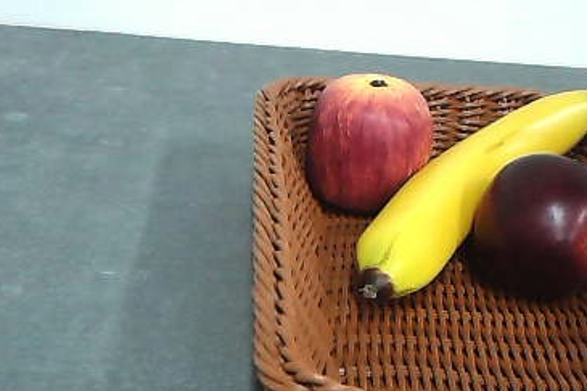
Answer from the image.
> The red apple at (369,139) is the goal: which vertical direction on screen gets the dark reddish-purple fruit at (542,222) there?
up
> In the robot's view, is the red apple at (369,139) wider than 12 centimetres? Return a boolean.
false
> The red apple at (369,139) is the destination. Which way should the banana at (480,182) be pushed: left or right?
left
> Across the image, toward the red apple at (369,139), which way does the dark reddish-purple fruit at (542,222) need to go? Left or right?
left
